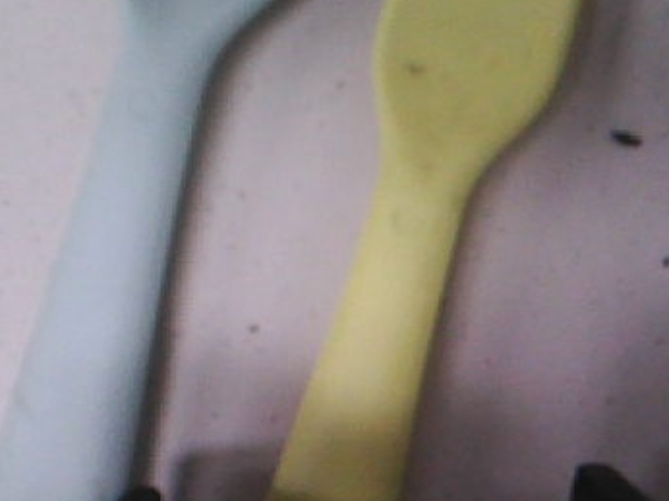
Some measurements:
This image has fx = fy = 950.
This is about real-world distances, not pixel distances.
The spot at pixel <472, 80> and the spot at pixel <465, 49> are 0.4 centimetres apart.
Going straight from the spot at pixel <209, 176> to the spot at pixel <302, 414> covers 3.5 centimetres.
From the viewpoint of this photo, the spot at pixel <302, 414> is 12.6 centimetres away.
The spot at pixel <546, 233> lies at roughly 13.0 centimetres from the camera.
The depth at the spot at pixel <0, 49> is 13.5 centimetres.
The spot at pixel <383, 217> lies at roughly 12.5 centimetres from the camera.
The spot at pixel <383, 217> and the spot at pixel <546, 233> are 2.3 centimetres apart.
